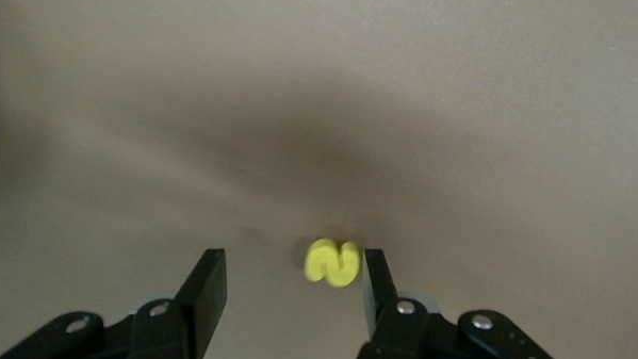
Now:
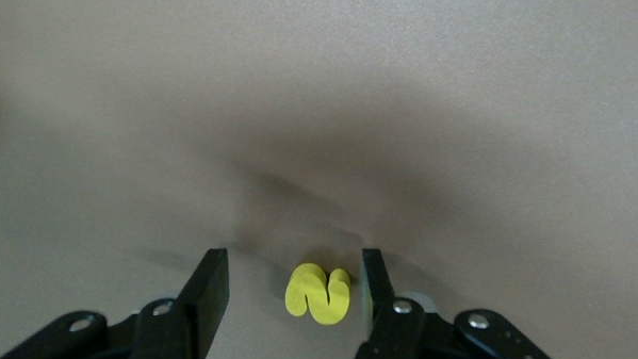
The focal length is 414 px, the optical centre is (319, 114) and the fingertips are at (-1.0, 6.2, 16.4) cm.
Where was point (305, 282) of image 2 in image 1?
[321, 254]
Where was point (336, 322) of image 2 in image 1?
[348, 283]
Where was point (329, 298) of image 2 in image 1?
[341, 266]
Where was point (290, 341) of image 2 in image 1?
[310, 302]
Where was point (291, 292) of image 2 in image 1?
[309, 262]
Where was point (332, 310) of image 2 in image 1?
[345, 274]
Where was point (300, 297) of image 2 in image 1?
[317, 266]
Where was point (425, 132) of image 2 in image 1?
[414, 131]
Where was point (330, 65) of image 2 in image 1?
[323, 68]
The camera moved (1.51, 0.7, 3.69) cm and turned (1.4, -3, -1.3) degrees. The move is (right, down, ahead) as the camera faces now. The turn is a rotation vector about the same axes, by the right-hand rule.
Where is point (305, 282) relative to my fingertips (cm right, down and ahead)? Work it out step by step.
In image 1: (321, 254)
Lens distortion: small
Without the rotation = (321, 254) rotated by (-1.4, 3, 1.3) degrees = (339, 266)
Disparity in x = 339 - 305 = 34 px
Pixels from centre = 339 - 319 = 20 px
Depth = (focal length · move right - pixels from centre · move ahead) / disparity = (414 · 1.51 - 20 · 3.69) / 34 = (625.14 - 73.8) / 34 = 551.34 / 34 = 16.2 cm
Right of the camera = (x - centre x) · depth / focal length = (305 - 319) · 16.2 / 414 = -0.5 cm
Down from the camera = (y - centre y) · depth / focal length = (282 - 114) · 16.2 / 414 = 6.6 cm
Offset = (right, down, depth) - fingertips = (-0.5, 6.6, 16.2) - (-1.0, 6.2, 16.4) = (0.5, 0.4, -0.2) cm
If I closed now, would that point be between the fingertips? yes
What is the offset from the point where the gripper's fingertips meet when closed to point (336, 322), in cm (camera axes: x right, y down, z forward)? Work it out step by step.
In image 1: (348, 283)
Lens distortion: small
Without the rotation = (348, 283) rotated by (-1.4, 3, 1.3) degrees = (366, 297)
Disparity in x = 366 - 336 = 30 px
Pixels from centre = 366 - 319 = 47 px
Depth = (focal length · move right - pixels from centre · move ahead) / disparity = (414 · 1.51 - 47 · 3.69) / 30 = (625.14 - 173.43) / 30 = 451.71 / 30 = 15.1 cm
Right of the camera = (x - centre x) · depth / focal length = (336 - 319) · 15.1 / 414 = 0.6 cm
Down from the camera = (y - centre y) · depth / focal length = (322 - 114) · 15.1 / 414 = 7.6 cm
Offset = (right, down, depth) - fingertips = (0.6, 7.6, 15.1) - (-1.0, 6.2, 16.4) = (1.6, 1.4, -1.3) cm
If I closed now, would that point be between the fingertips? maybe
